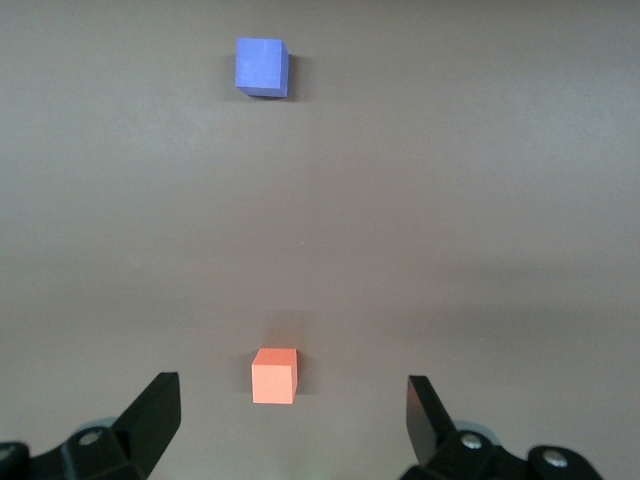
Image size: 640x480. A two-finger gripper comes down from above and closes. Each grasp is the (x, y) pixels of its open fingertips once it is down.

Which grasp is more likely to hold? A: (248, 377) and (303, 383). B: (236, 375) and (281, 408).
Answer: A

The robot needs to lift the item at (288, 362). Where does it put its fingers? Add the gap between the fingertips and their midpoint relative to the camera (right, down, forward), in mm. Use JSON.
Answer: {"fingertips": [[250, 373], [301, 374]], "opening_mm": 81, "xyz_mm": [-74, 210, 611]}

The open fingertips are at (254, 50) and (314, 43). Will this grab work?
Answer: No

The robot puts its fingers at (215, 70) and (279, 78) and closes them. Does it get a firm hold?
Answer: No

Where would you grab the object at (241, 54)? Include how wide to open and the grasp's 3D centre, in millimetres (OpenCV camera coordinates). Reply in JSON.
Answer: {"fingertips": [[234, 68], [293, 71]], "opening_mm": 81, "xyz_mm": [-79, -233, 523]}

